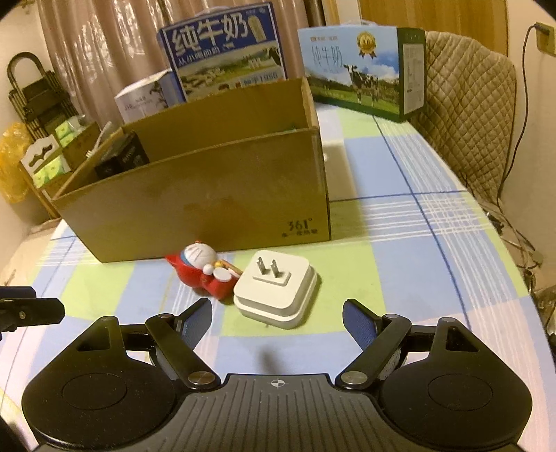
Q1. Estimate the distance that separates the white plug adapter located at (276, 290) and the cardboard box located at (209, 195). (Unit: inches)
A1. 4.1

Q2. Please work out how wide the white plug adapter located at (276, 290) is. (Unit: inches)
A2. 2.6

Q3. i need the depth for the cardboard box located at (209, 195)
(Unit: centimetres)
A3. 23.2

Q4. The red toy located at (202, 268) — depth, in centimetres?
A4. 23.5

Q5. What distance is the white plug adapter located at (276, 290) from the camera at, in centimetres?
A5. 21.1

